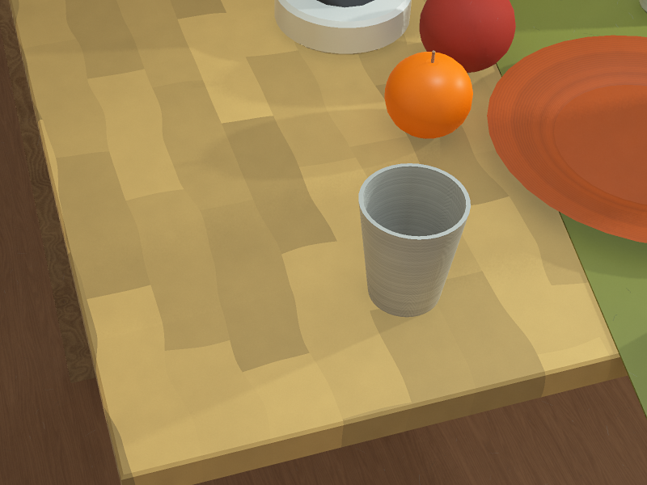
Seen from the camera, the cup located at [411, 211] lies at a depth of eight hundred twelve millimetres.
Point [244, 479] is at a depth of one thousand seven hundred eighty-two millimetres.
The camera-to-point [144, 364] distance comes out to seven hundred seventy-one millimetres.
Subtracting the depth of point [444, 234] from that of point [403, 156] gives one hundred eighty-eight millimetres.
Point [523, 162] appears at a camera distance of nine hundred six millimetres.
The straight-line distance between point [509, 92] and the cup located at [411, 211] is two hundred ten millimetres.
